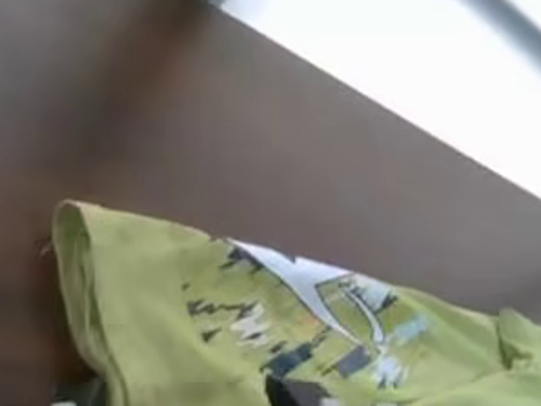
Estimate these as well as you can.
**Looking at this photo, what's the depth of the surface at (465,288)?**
555 mm.

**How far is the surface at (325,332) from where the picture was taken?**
357 mm.

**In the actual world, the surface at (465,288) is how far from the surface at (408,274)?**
79 mm.

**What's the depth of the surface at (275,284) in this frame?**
352 mm.

